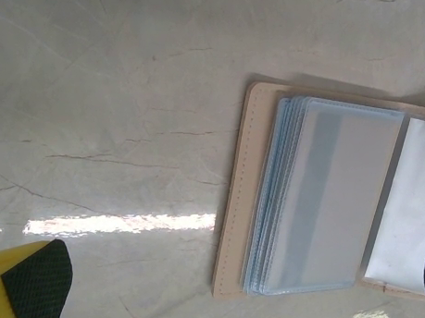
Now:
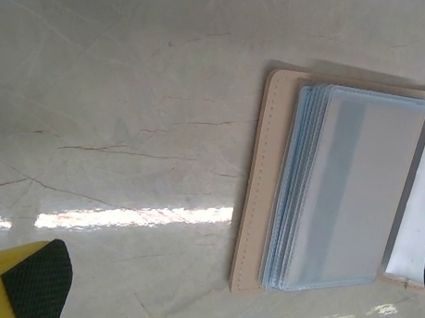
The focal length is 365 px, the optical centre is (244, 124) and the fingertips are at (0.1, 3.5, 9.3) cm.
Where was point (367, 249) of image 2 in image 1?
[345, 254]
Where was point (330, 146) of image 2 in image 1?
[307, 155]
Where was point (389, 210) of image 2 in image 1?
[366, 216]
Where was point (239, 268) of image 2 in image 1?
[221, 273]
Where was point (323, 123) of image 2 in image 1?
[301, 133]
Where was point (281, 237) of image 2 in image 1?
[262, 242]
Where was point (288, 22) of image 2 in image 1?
[267, 37]
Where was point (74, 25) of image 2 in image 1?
[62, 40]
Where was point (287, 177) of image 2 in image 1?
[267, 185]
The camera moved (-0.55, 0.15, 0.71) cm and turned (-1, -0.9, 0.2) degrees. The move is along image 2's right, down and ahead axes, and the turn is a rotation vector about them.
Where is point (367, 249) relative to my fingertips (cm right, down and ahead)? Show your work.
In image 1: (345, 254)
Lens distortion: small
Corrected for the turn = (345, 254) rotated by (1, 0.9, -0.2) degrees = (351, 247)
Parallax in x = 351 − 367 = -16 px
Pixels from centre = 351 − 244 = 107 px
Depth = (focal length × move right − pixels from centre × move ahead) / parallax = (365 × (-0.55) − 107 × 0.71) / (-16) = (-200.75 − 75.97) / (-16) = -276.72 / (-16) = 17.3 cm
Right of the camera = (x − centre x) × depth / focal length = (367 − 244) × 17.3 / 365 = 5.8 cm
Down from the camera = (y − centre y) × depth / focal length = (249 − 124) × 17.3 / 365 = 5.9 cm
From the fingertips = (right, down, depth) − fingertips = (5.8, 5.9, 17.3) − (0.1, 3.5, 9.3) = (5.7, 2.4, 8.0) cm
Would the fingertips close on that exact spot? no
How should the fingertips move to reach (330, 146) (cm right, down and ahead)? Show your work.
In image 1: (307, 155)
Lens distortion: small
Corrected for the turn = (307, 155) rotated by (1, 0.9, -0.2) degrees = (313, 148)
Parallax in x = 313 − 330 = -17 px
Pixels from centre = 313 − 244 = 69 px
Depth = (focal length × move right − pixels from centre × move ahead) / parallax = (365 × (-0.55) − 69 × 0.71) / (-17) = (-200.75 − 48.99) / (-17) = -249.74 / (-17) = 14.7 cm
Right of the camera = (x − centre x) × depth / focal length = (330 − 244) × 14.7 / 365 = 3.5 cm
Down from the camera = (y − centre y) × depth / focal length = (146 − 124) × 14.7 / 365 = 0.9 cm
From the fingertips = (right, down, depth) − fingertips = (3.5, 0.9, 14.7) − (0.1, 3.5, 9.3) = (3.4, -2.6, 5.4) cm
Would the fingertips close on that exact spot? no
